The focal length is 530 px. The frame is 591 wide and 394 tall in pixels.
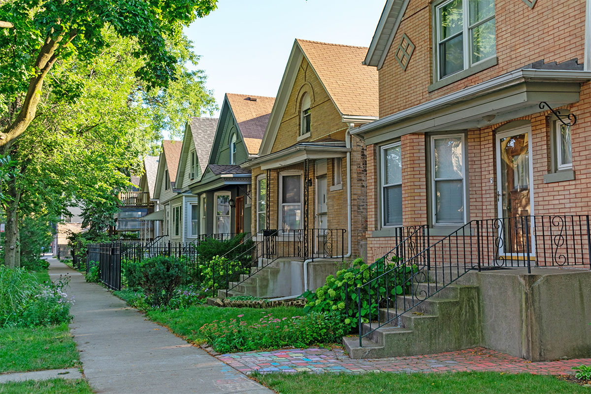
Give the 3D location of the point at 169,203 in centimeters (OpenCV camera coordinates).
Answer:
(-786, 38, 3341)

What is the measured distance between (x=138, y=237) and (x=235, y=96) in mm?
25977

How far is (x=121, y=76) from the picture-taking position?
85.0ft

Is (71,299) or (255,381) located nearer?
(255,381)

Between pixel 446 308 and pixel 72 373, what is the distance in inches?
200

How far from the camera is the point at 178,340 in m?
8.81

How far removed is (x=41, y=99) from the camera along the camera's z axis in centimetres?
1991

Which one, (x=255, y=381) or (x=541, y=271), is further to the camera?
(x=541, y=271)

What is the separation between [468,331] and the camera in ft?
25.5

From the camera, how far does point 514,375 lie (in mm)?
6164

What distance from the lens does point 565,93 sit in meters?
7.71

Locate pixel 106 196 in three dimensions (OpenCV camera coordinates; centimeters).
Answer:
(-977, -1, 2767)

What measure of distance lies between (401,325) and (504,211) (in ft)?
10.3

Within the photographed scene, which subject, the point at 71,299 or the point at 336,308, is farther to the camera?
the point at 71,299

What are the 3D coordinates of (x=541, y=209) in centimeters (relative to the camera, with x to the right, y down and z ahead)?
(386, 20, 841)

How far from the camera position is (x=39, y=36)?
1171 cm

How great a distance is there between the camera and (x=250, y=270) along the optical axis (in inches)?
595

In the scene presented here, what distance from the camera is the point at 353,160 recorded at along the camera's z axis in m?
13.9

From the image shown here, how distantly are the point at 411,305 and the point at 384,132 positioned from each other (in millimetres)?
4296

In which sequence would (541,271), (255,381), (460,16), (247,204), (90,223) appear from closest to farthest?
(255,381) < (541,271) < (460,16) < (247,204) < (90,223)

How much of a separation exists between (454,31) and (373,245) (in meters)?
4.67

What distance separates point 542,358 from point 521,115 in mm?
3809

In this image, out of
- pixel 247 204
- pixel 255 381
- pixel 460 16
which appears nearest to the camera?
pixel 255 381
